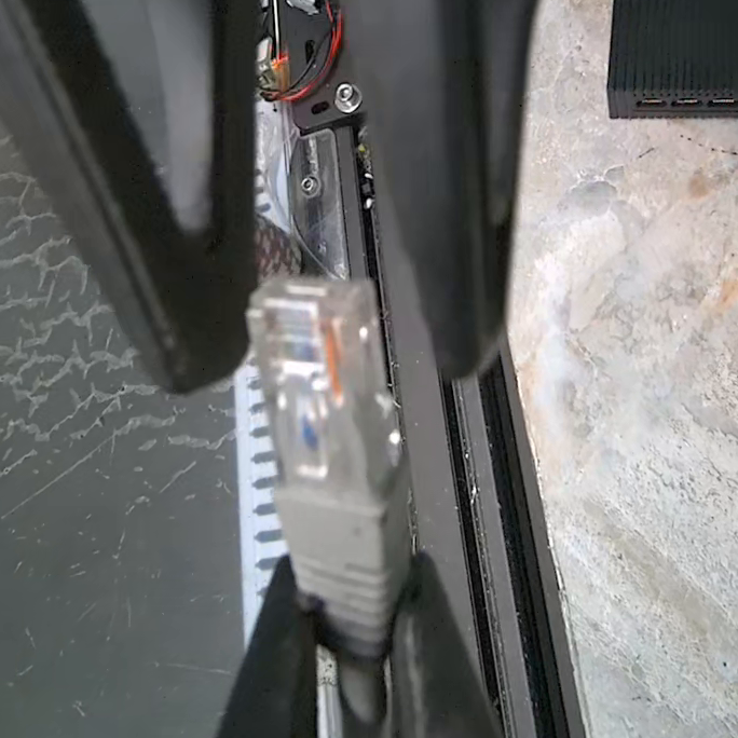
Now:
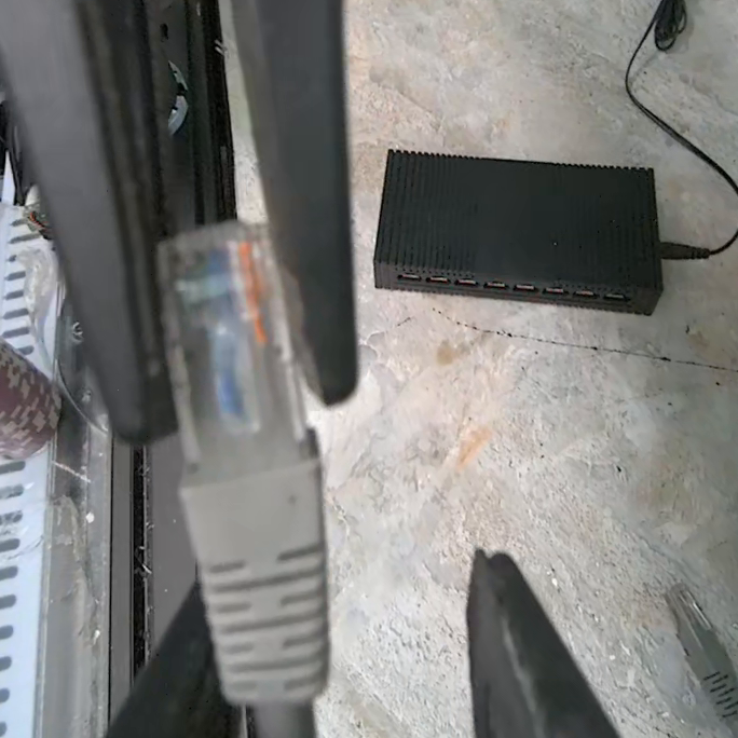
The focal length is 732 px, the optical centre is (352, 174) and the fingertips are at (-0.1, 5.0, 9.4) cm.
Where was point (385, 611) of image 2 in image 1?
[643, 451]
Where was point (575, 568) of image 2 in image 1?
out of view
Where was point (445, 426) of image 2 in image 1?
[702, 264]
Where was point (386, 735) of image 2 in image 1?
[651, 568]
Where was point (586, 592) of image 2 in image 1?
out of view
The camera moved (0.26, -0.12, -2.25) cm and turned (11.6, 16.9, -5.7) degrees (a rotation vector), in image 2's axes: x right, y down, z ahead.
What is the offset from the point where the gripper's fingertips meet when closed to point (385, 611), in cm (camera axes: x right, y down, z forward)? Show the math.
Same point in image 1: (643, 451)
Lens distortion: small, but non-square pixels can throw off triangulation
Depth by eye ≈ 31.1 cm
Right of the camera ≈ 1.4 cm
Down from the camera ≈ 17.4 cm
Offset = (right, down, depth) − fingertips = (1.4, 17.4, 31.1) − (-0.1, 5.0, 9.4) = (1.5, 12.4, 21.7) cm
Is that point where the fingertips would close? no
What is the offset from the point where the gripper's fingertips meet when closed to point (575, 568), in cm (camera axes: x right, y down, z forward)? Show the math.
Same point in image 1: out of view, so can't triangulate
Depth by eye ≈ 31.3 cm
Right of the camera ≈ 9.5 cm
Down from the camera ≈ 15.8 cm
Offset = (right, down, depth) − fingertips = (9.5, 15.8, 31.3) − (-0.1, 5.0, 9.4) = (9.6, 10.8, 21.9) cm
Is that point where the fingertips would close? no
